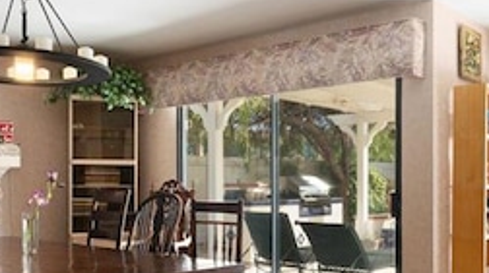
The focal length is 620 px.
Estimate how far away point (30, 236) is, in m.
3.592
